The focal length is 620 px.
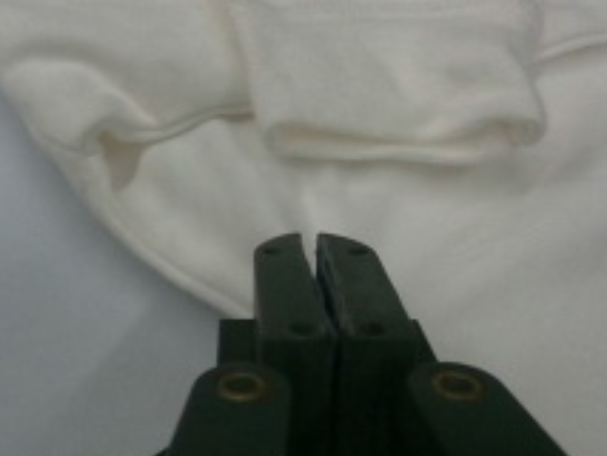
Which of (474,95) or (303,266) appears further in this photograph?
(474,95)

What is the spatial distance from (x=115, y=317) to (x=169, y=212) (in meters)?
0.025

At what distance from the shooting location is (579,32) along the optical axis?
6.25 inches

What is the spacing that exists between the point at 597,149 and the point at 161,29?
0.332 feet

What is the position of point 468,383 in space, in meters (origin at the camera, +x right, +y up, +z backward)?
(0.019, -0.018, -0.073)

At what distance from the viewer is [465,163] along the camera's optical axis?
127mm

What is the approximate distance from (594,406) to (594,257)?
3.1 centimetres

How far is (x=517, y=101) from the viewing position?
0.420 feet

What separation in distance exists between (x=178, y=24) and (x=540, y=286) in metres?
0.095

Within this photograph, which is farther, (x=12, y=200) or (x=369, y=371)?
(x=12, y=200)

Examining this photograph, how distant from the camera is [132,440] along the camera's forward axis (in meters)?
0.114

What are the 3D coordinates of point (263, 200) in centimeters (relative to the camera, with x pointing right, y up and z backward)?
(-0.8, 0.5, -12.4)

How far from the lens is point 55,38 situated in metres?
0.124

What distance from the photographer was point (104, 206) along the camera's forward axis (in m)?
0.117

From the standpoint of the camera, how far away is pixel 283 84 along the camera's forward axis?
0.128 meters

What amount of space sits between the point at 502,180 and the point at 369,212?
28 mm

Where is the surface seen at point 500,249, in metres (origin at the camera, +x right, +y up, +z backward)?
(0.041, -0.005, -0.134)

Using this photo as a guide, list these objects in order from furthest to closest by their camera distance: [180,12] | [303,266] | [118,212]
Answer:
[180,12] → [118,212] → [303,266]

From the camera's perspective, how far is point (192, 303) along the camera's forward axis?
115 millimetres

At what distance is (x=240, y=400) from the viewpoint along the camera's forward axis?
0.224ft

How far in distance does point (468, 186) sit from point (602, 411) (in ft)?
0.162

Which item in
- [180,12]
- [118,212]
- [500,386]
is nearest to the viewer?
[500,386]
